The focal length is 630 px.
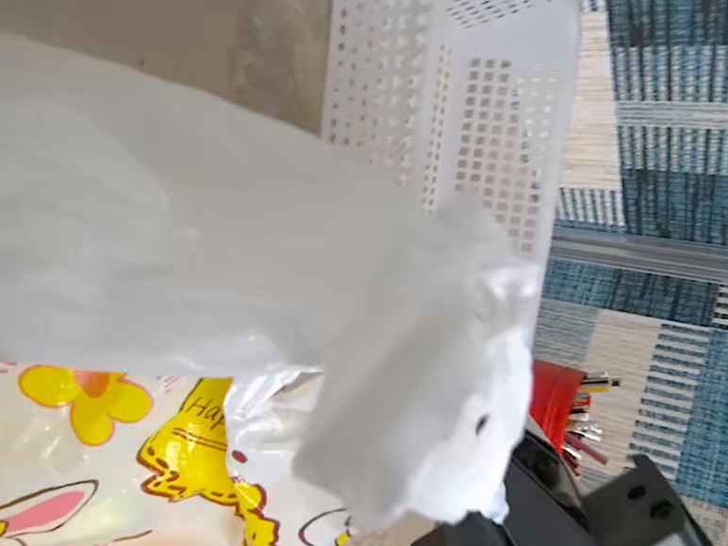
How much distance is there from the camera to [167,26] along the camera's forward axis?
350 millimetres

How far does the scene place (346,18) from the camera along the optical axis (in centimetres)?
43.3

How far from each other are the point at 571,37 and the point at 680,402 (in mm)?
462

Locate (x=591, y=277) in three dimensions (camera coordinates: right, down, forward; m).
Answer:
(0.339, 0.009, 0.921)

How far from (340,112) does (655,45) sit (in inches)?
15.37

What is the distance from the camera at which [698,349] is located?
79.8cm

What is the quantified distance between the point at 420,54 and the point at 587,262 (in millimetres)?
644

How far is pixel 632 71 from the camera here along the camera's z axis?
0.676 metres

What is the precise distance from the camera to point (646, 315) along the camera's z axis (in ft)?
2.802

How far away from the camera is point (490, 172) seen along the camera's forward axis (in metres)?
0.603

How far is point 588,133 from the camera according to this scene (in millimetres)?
773

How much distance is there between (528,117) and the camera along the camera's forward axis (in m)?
0.589

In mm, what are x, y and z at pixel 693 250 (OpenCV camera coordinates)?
(453, -28, 843)

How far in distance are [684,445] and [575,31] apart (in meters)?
0.486

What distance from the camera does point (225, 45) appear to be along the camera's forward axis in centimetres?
38.4

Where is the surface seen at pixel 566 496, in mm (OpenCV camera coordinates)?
(69, 71, 203)
